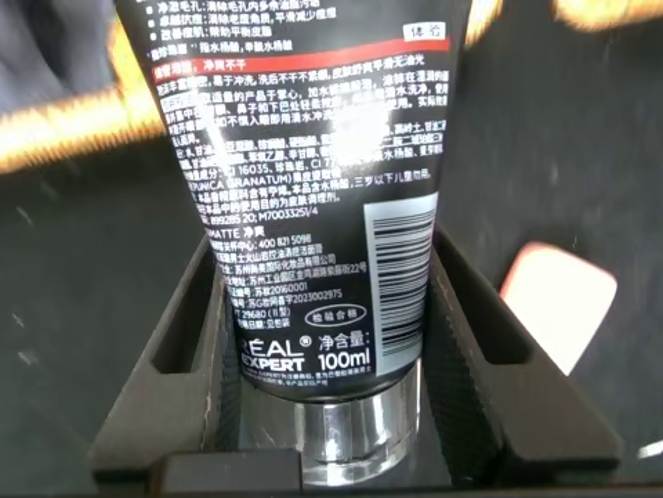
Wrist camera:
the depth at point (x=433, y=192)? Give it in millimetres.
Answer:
Roughly 85mm.
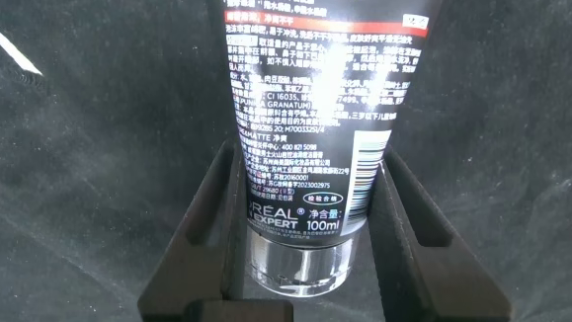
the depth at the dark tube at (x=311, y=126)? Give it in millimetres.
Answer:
Roughly 90mm.
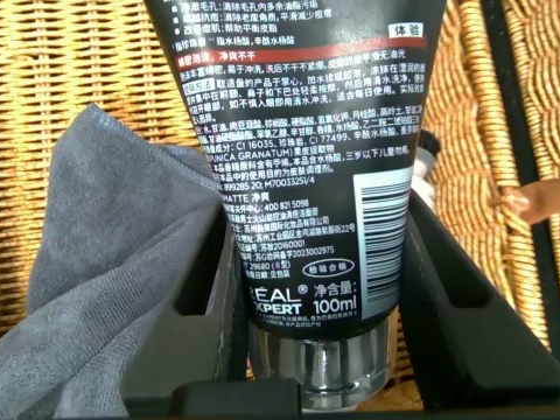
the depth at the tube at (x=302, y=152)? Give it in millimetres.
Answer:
Roughly 76mm.
